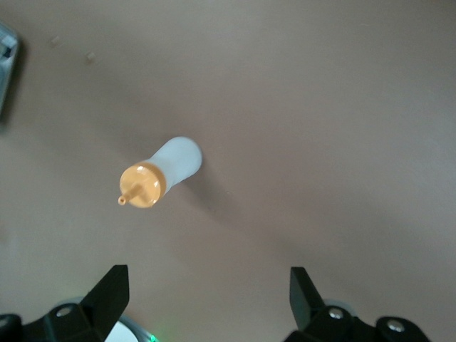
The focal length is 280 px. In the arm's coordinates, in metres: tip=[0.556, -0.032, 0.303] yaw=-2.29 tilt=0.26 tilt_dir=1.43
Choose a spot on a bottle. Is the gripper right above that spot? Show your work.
Bottle: pixel (146, 181)
Spot straight below the gripper: (261, 162)
Gap right in the image ≈ -0.116 m
Gap up in the image ≈ 0.008 m (measured parallel to the ground, though from here the point appears below the landing spot)
Image right, in the arm's axes = (cos(yaw), sin(yaw)) = (cos(-2.29), sin(-2.29)) = (-0.659, -0.752)
Image up, in the arm's axes = (-sin(yaw), cos(yaw)) = (0.752, -0.659)
Move = gap right · image right + gap up · image up = -0.116 · (-0.659, -0.752) + 0.008 · (0.752, -0.659) = (0.082, 0.082) m
New position = tip + move = (0.556, -0.032) + (0.082, 0.082) = (0.638, 0.050) m
Length of the move = √(0.082² + 0.082²) = 0.116 m
Lined up (within 0.02 m)? 0.116 ≥ 0.02, so no
